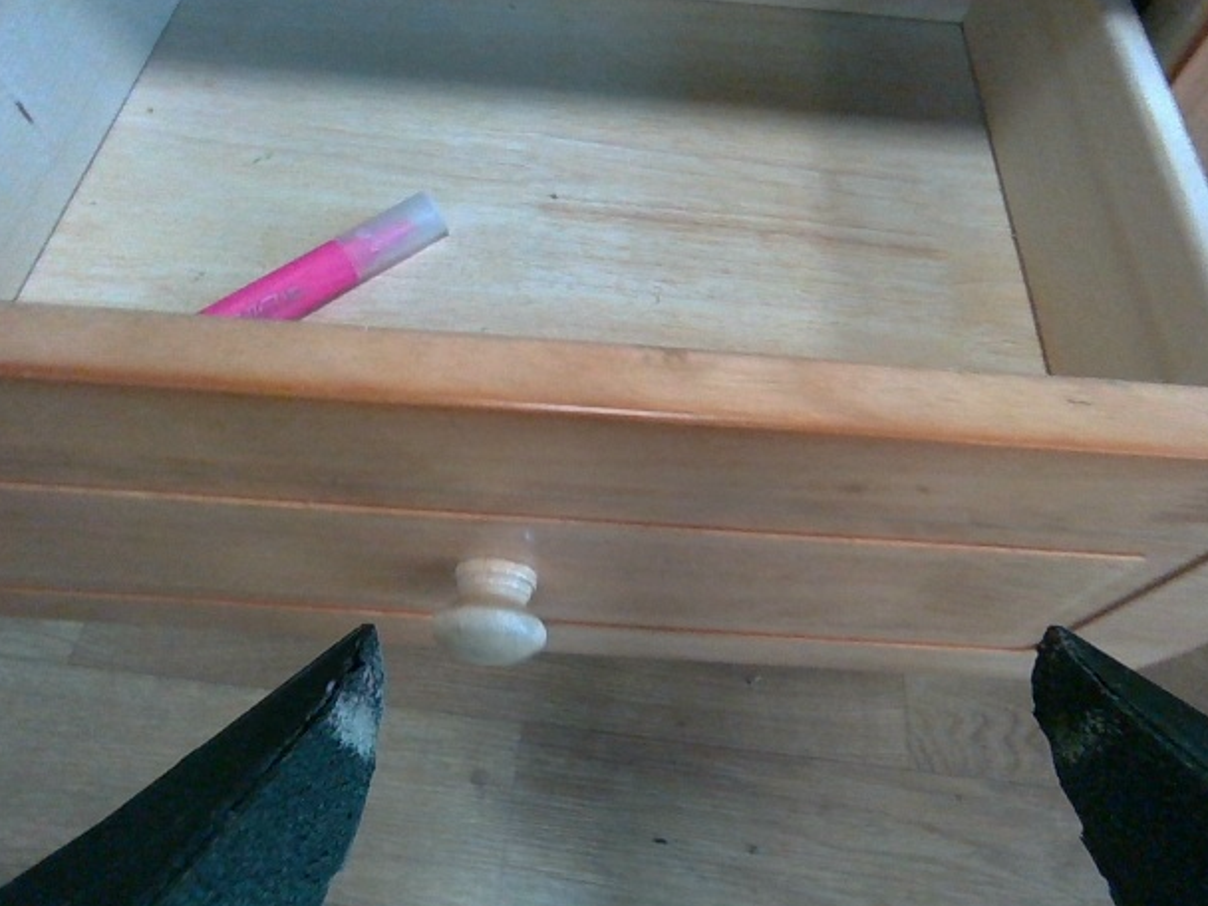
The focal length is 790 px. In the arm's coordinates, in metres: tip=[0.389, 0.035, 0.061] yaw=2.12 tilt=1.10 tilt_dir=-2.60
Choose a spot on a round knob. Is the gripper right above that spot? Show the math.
Round knob: at (485, 628)
Going straight down, the gripper lands at: (621, 898)
Gap right in the image ≈ -0.035 m
Gap up in the image ≈ 0.023 m
Image right, in the arm's axes = (cos(yaw), sin(yaw)) = (cos(2.12), sin(2.12)) = (-0.522, 0.853)
Image up, in the arm's axes = (-sin(yaw), cos(yaw)) = (-0.853, -0.522)
Move = gap right * image right + gap up * image up = -0.035 * (-0.522, 0.853) + 0.023 * (-0.853, -0.522) = (-0.001, -0.042) m
Goal = tip + move = (0.389, 0.035) + (-0.001, -0.042) = (0.388, -0.007) m
Length of the move = sqrt((-0.001)^2 + (-0.042)^2) = 0.042 m
Lined up (within 0.02 m)? 0.042 >= 0.02, so no
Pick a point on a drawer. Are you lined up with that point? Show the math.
Drawer: at (835, 310)
Going straight down, the gripper lands at: (621, 898)
Gap right in the image ≈ 0.060 m
Gap up in the image ≈ 0.151 m
Image right, in the arm's axes = (cos(yaw), sin(yaw)) = (cos(2.12), sin(2.12)) = (-0.522, 0.853)
Image up, in the arm's axes = (-sin(yaw), cos(yaw)) = (-0.853, -0.522)
Move = gap right * image right + gap up * image up = 0.060 * (-0.522, 0.853) + 0.151 * (-0.853, -0.522) = (-0.160, -0.028) m
Goal = tip + move = (0.389, 0.035) + (-0.160, -0.028) = (0.229, 0.007) m
Length of the move = sqrt((-0.160)^2 + (-0.028)^2) = 0.162 m
Lined up (within 0.02 m)? 0.162 >= 0.02, so no
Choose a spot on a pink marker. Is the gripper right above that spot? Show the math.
Pink marker: at (322, 275)
Going straight down, the gripper lands at: (621, 898)
Gap right in the image ≈ -0.104 m
Gap up in the image ≈ 0.147 m
Image right, in the arm's axes = (cos(yaw), sin(yaw)) = (cos(2.12), sin(2.12)) = (-0.522, 0.853)
Image up, in the arm's axes = (-sin(yaw), cos(yaw)) = (-0.853, -0.522)
Move = gap right * image right + gap up * image up = -0.104 * (-0.522, 0.853) + 0.147 * (-0.853, -0.522) = (-0.071, -0.165) m
Goal = tip + move = (0.389, 0.035) + (-0.071, -0.165) = (0.318, -0.130) m
Length of the move = sqrt((-0.071)^2 + (-0.165)^2) = 0.180 m
Lined up (within 0.02 m)? 0.180 >= 0.02, so no
